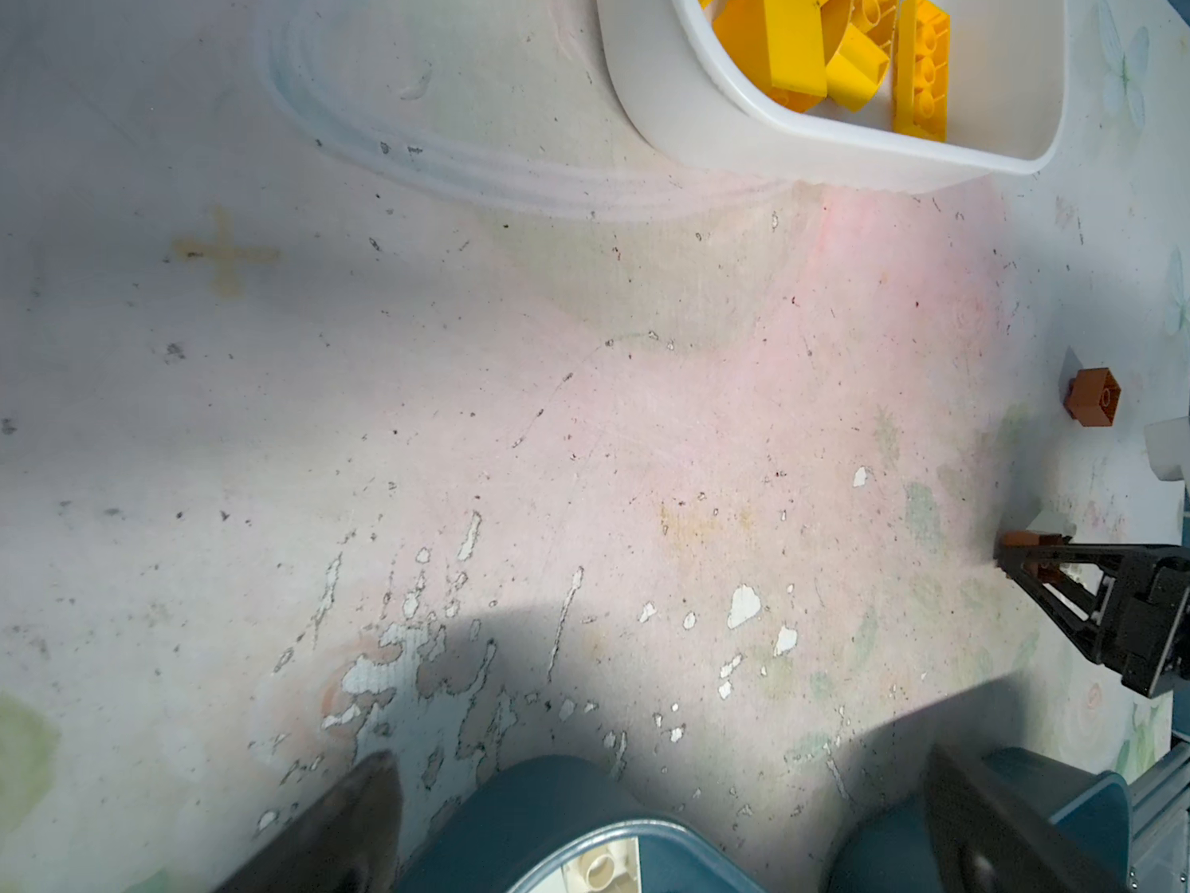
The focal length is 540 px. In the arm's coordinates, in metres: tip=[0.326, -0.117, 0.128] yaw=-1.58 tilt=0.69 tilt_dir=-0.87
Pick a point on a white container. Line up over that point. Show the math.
White container: pixel (704, 116)
Where the gripper would land: (478, 602)
Offset right in the image ≈ 0.065 m
Offset up in the image ≈ 0.158 m
Image right, in the arm's axes = (cos(yaw), sin(yaw)) = (cos(-1.58), sin(-1.58)) = (-0.009, -1.000)
Image up, in the arm's axes = (-sin(yaw), cos(yaw)) = (1.000, -0.009)
Move = offset right × image right + offset up × image up = 0.065 × (-0.009, -1.000) + 0.158 × (1.000, -0.009) = (0.157, -0.066) m
New position = tip + move = (0.326, -0.117) + (0.157, -0.066) = (0.483, -0.183) m
Distance to move = √(0.157² + (-0.066)²) = 0.170 m
Already lined up (within 0.02 m)? 0.170 ≥ 0.02, so no
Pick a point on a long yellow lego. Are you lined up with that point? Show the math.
Long yellow lego: pixel (768, 29)
Where the gripper would land: (478, 602)
Offset right in the image ≈ 0.103 m
Offset up in the image ≈ 0.205 m
Image right, in the arm's axes = (cos(yaw), sin(yaw)) = (cos(-1.58), sin(-1.58)) = (-0.009, -1.000)
Image up, in the arm's axes = (-sin(yaw), cos(yaw)) = (1.000, -0.009)
Move = offset right × image right + offset up × image up = 0.103 × (-0.009, -1.000) + 0.205 × (1.000, -0.009) = (0.204, -0.105) m
New position = tip + move = (0.326, -0.117) + (0.204, -0.105) = (0.530, -0.222) m
Distance to move = √(0.204² + (-0.105)²) = 0.229 m
Lined up (within 0.02 m)? 0.229 ≥ 0.02, so no
